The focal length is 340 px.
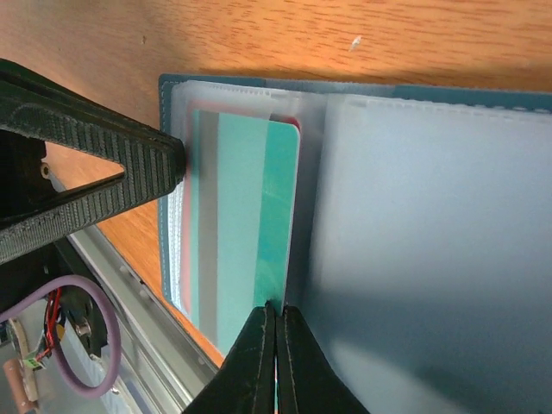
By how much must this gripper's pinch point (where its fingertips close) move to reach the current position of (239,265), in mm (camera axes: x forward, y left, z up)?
(11, 11, 15)

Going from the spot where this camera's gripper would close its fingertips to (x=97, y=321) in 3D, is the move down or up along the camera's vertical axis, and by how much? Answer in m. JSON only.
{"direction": "down", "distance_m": 0.050}

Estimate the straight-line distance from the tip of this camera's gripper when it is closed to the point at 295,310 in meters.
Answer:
0.01

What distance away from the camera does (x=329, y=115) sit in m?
0.08

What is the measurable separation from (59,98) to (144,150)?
41 mm

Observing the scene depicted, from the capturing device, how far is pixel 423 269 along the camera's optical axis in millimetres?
74

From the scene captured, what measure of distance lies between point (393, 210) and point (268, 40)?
61mm

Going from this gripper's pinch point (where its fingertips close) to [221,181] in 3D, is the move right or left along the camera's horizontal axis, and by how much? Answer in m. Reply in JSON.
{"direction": "left", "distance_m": 0.017}

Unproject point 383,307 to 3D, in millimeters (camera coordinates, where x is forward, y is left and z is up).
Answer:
(82, -27, -25)

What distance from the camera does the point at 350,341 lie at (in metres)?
0.09

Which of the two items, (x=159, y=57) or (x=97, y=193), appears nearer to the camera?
(x=97, y=193)

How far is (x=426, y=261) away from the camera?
2.87 inches

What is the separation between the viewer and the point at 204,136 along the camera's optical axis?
0.11m

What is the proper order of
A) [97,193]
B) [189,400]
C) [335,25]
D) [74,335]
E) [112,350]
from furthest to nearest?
[74,335], [112,350], [97,193], [335,25], [189,400]

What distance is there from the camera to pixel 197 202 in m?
0.12

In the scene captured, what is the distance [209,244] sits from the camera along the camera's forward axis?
0.390 ft

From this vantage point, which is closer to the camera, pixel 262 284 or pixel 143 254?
pixel 262 284

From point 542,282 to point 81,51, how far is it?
9.06 inches

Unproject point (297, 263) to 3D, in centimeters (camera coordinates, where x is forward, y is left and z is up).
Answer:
(9.5, -0.7, -1.6)

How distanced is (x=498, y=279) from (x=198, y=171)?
3.57 inches

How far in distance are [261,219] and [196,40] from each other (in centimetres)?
7.2

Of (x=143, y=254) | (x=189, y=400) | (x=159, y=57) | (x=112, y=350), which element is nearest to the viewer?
(x=189, y=400)

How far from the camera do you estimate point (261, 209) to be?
9.5cm

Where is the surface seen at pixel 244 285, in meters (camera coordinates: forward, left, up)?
(0.106, 0.009, -0.025)

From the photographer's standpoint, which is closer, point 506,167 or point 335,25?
point 506,167

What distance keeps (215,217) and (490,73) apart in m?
0.08

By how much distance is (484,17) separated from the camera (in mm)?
62
